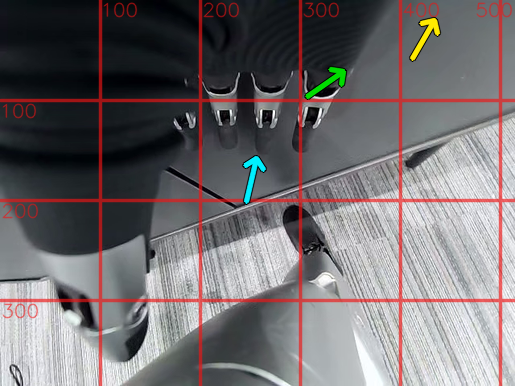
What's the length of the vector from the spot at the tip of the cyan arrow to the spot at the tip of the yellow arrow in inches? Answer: 6.0
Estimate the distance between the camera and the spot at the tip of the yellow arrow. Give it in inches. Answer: 5.8
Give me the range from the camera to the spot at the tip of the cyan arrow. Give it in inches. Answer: 9.6
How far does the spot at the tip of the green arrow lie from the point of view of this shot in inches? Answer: 3.3
